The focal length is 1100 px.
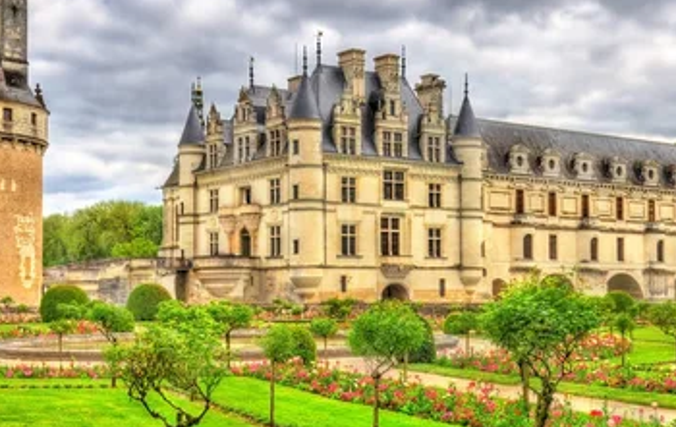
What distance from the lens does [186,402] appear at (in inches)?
892

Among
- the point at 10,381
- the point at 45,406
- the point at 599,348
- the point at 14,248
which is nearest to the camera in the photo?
the point at 45,406

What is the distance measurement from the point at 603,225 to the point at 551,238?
420 centimetres

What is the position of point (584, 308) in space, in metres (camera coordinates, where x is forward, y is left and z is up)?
(15.53, -3.49, -1.34)

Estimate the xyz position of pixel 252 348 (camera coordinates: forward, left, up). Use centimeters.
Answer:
(3336, 258, -406)

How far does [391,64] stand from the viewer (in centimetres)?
5718

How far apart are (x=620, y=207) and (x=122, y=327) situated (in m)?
46.2

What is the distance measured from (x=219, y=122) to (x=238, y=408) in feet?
131

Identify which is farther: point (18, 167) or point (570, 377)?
point (18, 167)

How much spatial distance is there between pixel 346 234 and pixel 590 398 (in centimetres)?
3074

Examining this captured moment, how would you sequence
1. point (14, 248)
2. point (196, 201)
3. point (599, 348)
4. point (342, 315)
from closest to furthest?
point (599, 348), point (342, 315), point (14, 248), point (196, 201)

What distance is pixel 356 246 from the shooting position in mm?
55103

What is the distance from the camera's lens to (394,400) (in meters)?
23.0

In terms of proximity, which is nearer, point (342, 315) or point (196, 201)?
point (342, 315)

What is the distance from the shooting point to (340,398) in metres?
24.3

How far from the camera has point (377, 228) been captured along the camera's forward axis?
183 feet

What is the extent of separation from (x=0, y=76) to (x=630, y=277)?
1591 inches

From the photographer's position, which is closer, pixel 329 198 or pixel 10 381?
pixel 10 381

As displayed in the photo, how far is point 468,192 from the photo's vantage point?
193 ft

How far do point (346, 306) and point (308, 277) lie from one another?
1150 centimetres

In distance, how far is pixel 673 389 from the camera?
2539 cm

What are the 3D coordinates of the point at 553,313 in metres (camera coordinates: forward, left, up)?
(14.98, -2.94, -1.37)

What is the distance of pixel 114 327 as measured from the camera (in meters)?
29.8
